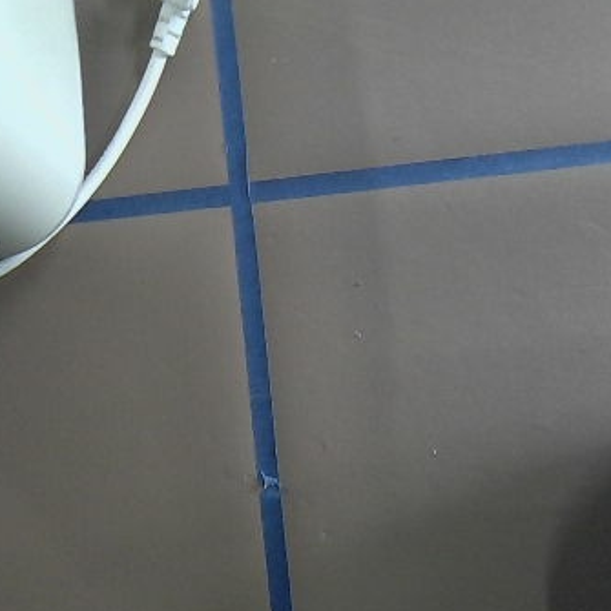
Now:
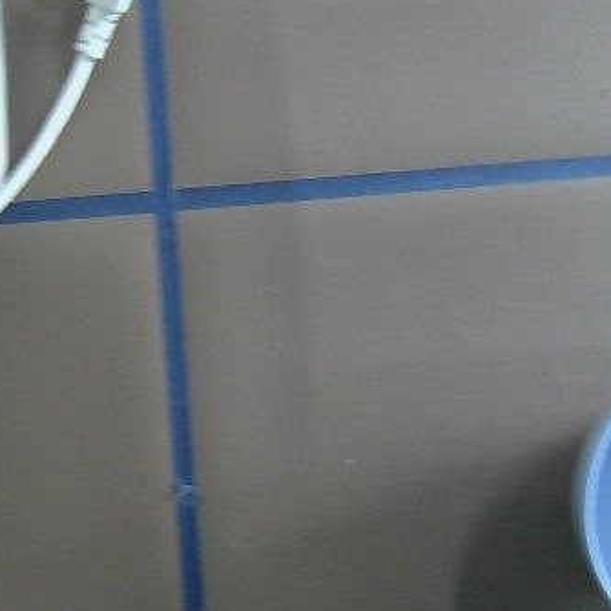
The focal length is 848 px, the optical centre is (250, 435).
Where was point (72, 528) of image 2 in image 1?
[156, 522]
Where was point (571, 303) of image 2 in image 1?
out of view
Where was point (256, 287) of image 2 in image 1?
[336, 276]
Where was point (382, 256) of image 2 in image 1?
[465, 240]
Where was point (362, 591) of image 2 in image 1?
[450, 585]
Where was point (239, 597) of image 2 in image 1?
[324, 591]
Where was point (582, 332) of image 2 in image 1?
out of view
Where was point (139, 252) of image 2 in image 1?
[218, 245]
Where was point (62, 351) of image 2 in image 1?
[144, 346]
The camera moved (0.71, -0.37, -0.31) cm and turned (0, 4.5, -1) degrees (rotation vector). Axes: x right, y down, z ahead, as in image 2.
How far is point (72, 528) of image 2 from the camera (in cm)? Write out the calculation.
In image 1: (156, 522)
Lens distortion: small
Corrected for the turn = (156, 522) rotated by (0, -4.5, 1) degrees = (86, 521)
Disparity in x = 86 - 72 = 14 px
Pixels from centre = 86 - 250 = -164 px
Depth = (focal length * move right - pixels from centre * move ahead) / disparity = (848 * 0.71 - (-164) * (-0.31)) / 14 = (602.08 - 50.84) / 14 = 551.24 / 14 = 39.4 cm
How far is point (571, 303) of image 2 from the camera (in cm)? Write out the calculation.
In image 1: out of view, so can't triangulate
Depth: about 38.9 cm
